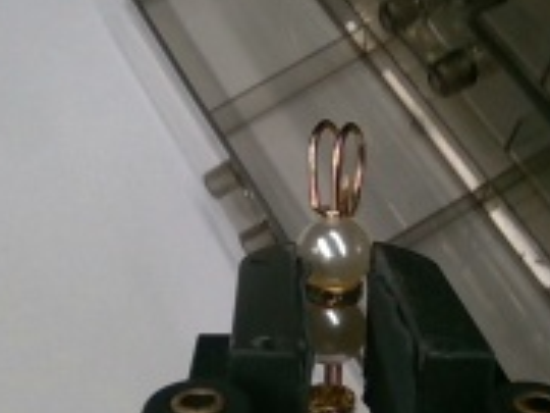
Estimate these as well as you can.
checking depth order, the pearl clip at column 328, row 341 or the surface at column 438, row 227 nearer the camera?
the pearl clip at column 328, row 341
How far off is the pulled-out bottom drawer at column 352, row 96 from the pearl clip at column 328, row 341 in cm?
16.1 centimeters
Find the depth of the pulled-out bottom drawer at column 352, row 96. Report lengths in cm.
24.4 centimeters
